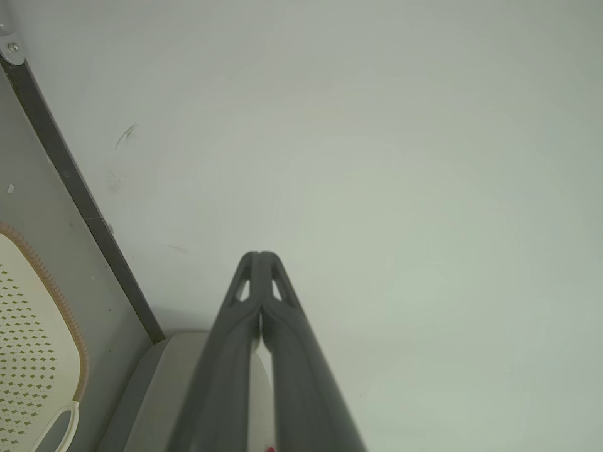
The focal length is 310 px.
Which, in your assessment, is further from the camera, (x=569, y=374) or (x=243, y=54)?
(x=569, y=374)

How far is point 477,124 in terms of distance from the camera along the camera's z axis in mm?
467

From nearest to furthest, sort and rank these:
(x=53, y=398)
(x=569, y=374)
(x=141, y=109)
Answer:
(x=53, y=398), (x=141, y=109), (x=569, y=374)

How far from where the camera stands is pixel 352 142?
0.484 metres

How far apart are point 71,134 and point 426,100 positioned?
57.5 cm

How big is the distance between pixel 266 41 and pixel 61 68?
325 millimetres

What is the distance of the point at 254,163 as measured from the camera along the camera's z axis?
1.652 feet

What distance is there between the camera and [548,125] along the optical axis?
0.465 metres

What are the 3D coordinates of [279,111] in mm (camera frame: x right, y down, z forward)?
(-33, -174, 466)

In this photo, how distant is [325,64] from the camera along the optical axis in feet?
1.440

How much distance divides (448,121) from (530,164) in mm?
143

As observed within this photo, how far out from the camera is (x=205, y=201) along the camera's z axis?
21.18 inches

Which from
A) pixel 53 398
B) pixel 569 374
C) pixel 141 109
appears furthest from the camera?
pixel 569 374

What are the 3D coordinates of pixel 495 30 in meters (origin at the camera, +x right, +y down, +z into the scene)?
(0.255, -0.258, 0.420)

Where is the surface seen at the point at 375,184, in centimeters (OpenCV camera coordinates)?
(11.9, -6.7, 51.3)

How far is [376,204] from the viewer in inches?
20.90

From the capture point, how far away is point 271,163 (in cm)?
50.3

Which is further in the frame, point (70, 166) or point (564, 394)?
point (564, 394)

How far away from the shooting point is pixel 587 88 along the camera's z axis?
1.439ft

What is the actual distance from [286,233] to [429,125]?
11.13 inches

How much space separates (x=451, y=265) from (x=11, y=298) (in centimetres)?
67.6

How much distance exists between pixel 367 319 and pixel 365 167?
1.076 ft

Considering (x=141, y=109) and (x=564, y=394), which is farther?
(x=564, y=394)
